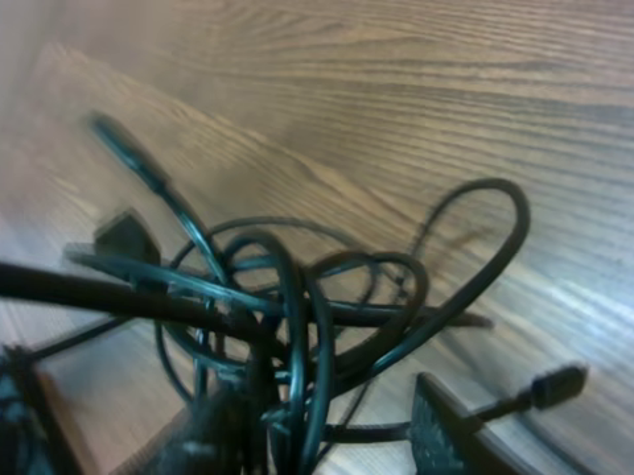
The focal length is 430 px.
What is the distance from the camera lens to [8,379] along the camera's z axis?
0.496 m

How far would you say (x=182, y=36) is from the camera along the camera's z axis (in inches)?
20.38

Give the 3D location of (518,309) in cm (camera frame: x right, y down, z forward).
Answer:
(11.5, 4.1, 23.9)

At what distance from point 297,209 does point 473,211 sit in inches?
5.59

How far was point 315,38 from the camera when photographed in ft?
1.268

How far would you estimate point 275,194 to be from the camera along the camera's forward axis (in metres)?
0.369

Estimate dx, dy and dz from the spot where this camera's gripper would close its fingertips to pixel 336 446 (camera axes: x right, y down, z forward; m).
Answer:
(0.009, 0.104, 0.188)

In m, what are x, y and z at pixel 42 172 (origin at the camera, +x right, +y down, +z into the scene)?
(-0.404, -0.097, 0.648)

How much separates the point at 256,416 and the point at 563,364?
199mm

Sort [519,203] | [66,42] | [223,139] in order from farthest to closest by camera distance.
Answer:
[66,42] → [223,139] → [519,203]

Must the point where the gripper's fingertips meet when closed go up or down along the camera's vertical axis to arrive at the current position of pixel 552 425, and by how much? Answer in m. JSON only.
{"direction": "down", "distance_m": 0.064}

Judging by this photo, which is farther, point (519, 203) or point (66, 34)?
point (66, 34)

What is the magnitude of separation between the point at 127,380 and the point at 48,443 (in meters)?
0.105

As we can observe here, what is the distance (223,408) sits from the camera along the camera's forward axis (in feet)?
0.243

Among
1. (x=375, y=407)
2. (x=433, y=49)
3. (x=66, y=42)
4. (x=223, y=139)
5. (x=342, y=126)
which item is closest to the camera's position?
(x=375, y=407)

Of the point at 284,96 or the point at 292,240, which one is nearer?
the point at 292,240

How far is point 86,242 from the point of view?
0.528m

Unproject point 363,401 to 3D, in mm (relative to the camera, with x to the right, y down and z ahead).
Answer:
(31, 107, 279)

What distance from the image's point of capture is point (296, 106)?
0.379m

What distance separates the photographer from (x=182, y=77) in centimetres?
49.4

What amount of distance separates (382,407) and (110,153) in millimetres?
459

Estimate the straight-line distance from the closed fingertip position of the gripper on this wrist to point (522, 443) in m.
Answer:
0.182

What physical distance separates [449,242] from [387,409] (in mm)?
114

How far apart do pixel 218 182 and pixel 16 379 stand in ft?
1.092

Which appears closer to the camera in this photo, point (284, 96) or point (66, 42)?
point (284, 96)

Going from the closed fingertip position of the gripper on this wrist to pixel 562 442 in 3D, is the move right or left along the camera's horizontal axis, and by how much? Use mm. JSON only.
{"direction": "right", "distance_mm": 121}

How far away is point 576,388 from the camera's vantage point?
21.4 centimetres
